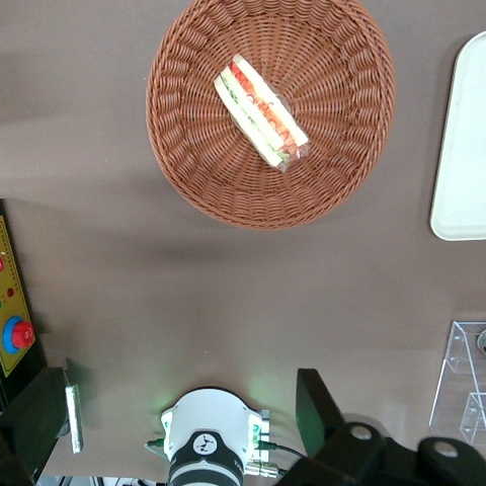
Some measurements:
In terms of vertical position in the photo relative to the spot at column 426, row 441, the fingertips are further up.
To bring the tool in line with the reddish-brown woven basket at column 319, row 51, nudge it right.
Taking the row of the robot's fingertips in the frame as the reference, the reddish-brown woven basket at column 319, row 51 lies above it.
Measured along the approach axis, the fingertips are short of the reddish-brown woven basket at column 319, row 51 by 352 millimetres.
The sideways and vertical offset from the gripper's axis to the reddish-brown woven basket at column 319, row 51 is 142 millimetres to the right and 236 millimetres up.
